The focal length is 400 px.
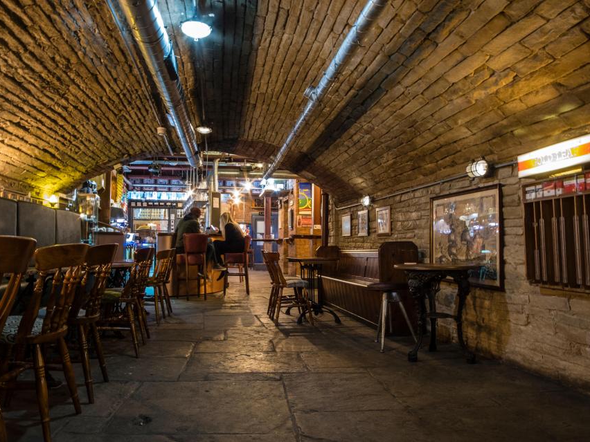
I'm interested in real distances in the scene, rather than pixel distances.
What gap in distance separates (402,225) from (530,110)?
9.42 feet

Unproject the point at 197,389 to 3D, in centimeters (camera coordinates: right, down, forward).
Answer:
(-69, 119, 283)

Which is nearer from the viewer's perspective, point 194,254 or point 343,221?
point 194,254

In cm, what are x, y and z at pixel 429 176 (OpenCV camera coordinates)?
(176, -58, 531)

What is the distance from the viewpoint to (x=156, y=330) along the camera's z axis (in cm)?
488

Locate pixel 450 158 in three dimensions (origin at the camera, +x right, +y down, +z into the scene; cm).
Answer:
(181, -74, 474)

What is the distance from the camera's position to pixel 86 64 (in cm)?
432

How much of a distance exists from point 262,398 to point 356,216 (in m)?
5.56

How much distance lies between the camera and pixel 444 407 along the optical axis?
263cm

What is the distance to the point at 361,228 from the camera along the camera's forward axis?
25.1 ft

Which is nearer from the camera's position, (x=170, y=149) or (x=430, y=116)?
(x=430, y=116)

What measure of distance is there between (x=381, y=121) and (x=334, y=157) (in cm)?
199

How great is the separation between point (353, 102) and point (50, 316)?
13.6ft

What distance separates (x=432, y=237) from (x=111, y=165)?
612cm

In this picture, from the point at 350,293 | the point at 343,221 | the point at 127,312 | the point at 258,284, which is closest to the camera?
the point at 127,312

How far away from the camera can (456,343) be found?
14.9ft

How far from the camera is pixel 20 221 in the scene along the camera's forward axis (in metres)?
5.28

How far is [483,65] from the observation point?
3.37m

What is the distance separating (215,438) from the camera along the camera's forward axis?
6.86 feet

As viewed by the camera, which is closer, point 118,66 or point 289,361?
point 289,361

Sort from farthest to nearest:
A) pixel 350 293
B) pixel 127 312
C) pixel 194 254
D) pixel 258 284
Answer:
pixel 258 284, pixel 194 254, pixel 350 293, pixel 127 312

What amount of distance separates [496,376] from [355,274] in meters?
3.59

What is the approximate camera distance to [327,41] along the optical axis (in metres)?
4.13
